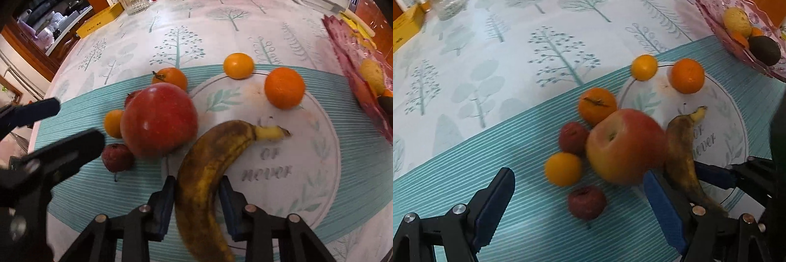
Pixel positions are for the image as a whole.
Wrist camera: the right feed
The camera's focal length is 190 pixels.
(1) To pick up the small yellow-orange fruit near (563, 169), how wide is it across (mm)? Number only.
Solution: 34
